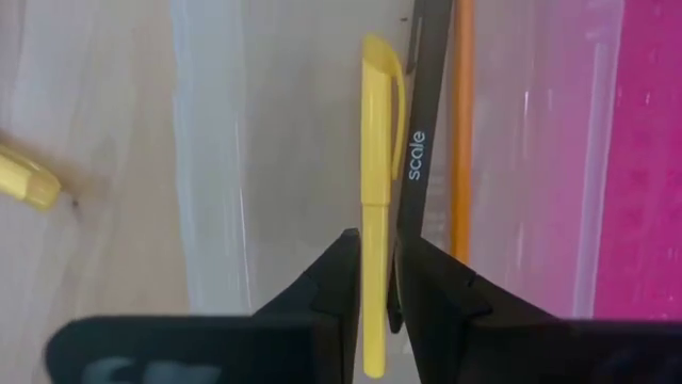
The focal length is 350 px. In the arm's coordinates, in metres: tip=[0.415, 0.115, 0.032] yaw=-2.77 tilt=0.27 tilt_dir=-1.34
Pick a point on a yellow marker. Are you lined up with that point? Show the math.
Yellow marker: pixel (382, 68)
Going straight down, the gripper lands at: (366, 235)
Error right in the image ≈ 0.005 m
Error up in the image ≈ 0.060 m
Image right, in the arm's axes = (cos(yaw), sin(yaw)) = (cos(-2.77), sin(-2.77)) = (-0.932, -0.363)
Image up, in the arm's axes = (-sin(yaw), cos(yaw)) = (0.363, -0.932)
Move = error right * image right + error up * image up = 0.005 * (-0.932, -0.363) + 0.060 * (0.363, -0.932) = (0.017, -0.058) m
Goal = tip + move = (0.415, 0.115) + (0.017, -0.058) = (0.432, 0.057) m
Distance to move = sqrt(0.017^2 + (-0.058)^2) = 0.060 m
Lined up (within 0.02 m)? 0.060 >= 0.02, so no
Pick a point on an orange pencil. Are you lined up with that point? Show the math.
Orange pencil: pixel (463, 38)
Going straight down, the gripper lands at: (366, 235)
Error right in the image ≈ 0.037 m
Error up in the image ≈ 0.073 m
Image right, in the arm's axes = (cos(yaw), sin(yaw)) = (cos(-2.77), sin(-2.77)) = (-0.932, -0.363)
Image up, in the arm's axes = (-sin(yaw), cos(yaw)) = (0.363, -0.932)
Move = error right * image right + error up * image up = 0.037 * (-0.932, -0.363) + 0.073 * (0.363, -0.932) = (-0.008, -0.081) m
Goal = tip + move = (0.415, 0.115) + (-0.008, -0.081) = (0.407, 0.034) m
Distance to move = sqrt((-0.008)^2 + (-0.081)^2) = 0.081 m
Lined up (within 0.02 m)? 0.081 >= 0.02, so no
